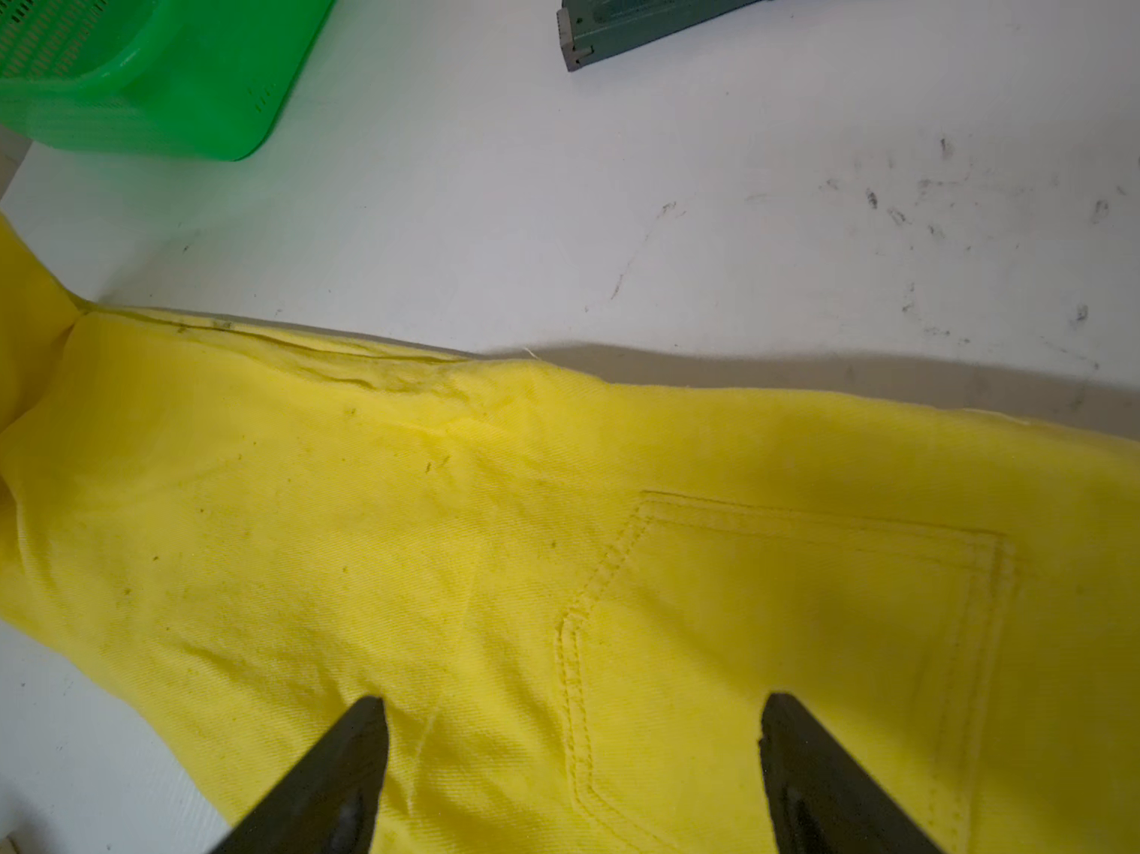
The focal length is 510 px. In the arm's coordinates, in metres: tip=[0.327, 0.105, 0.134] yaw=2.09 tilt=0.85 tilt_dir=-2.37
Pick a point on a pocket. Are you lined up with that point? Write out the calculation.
Pocket: pixel (794, 623)
Spot straight below the gripper: (640, 679)
Error right in the image ≈ 0.054 m
Error up in the image ≈ 0.018 m
Image right, in the arm's axes = (cos(yaw), sin(yaw)) = (cos(2.09), sin(2.09)) = (-0.496, 0.868)
Image up, in the arm's axes = (-sin(yaw), cos(yaw)) = (-0.868, -0.496)
Move = error right * image right + error up * image up = 0.054 * (-0.496, 0.868) + 0.018 * (-0.868, -0.496) = (-0.042, 0.038) m
Goal = tip + move = (0.327, 0.105) + (-0.042, 0.038) = (0.285, 0.143) m
Distance to move = sqrt((-0.042)^2 + 0.038^2) = 0.057 m
Lined up (within 0.02 m)? 0.057 >= 0.02, so no
